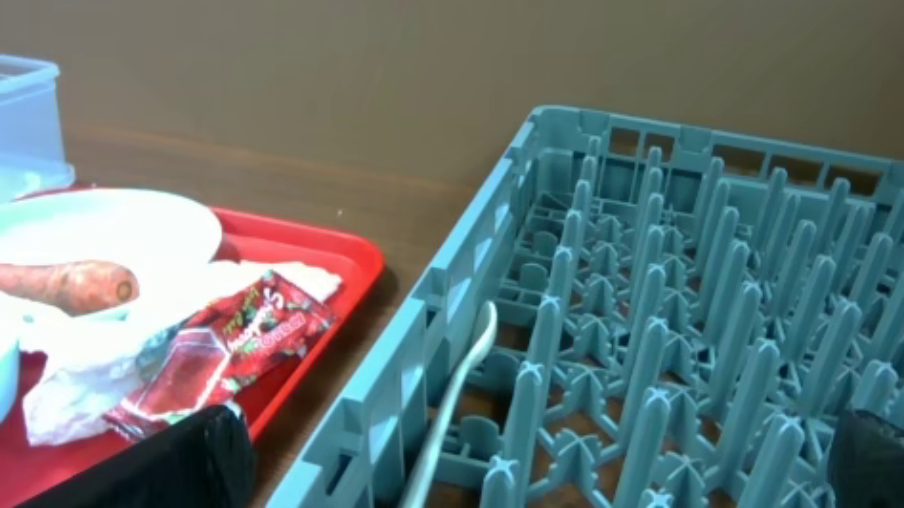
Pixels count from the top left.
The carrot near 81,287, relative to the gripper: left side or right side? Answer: left
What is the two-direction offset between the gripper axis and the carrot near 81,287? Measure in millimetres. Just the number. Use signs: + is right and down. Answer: -267, 117
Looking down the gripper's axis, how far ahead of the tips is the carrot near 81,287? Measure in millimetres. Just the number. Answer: 234
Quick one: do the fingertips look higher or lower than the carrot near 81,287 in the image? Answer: lower
